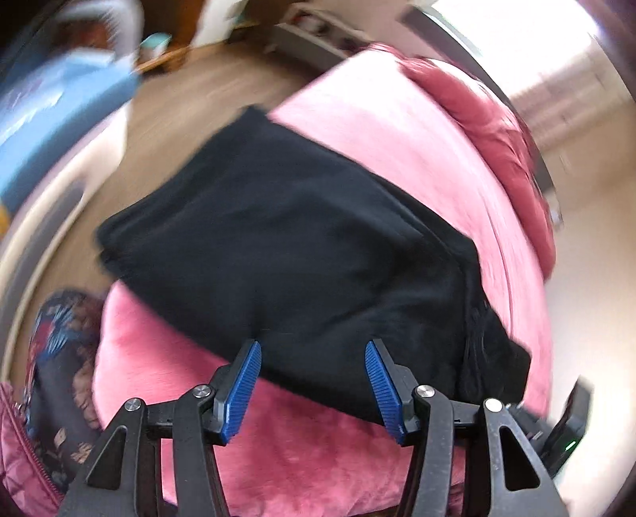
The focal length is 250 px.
I wonder if pixel (x=433, y=110) is further away from the camera than the pink bed at (x=417, y=131). Answer in JSON.
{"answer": true}
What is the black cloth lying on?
A soft pink surface
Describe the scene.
A black piece of clothing lies on a soft pink surface that looks like a covered bed, with a rolled or bunched darker pink cover at the far edge. Two black gripper arms with blue pads reach in from the bottom. Around it are a wooden-looking floor, a patterned dark fabric item at the lower left and a white and blue object at the upper left.
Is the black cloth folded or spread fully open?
It appears to be folded and lying fairly flat.
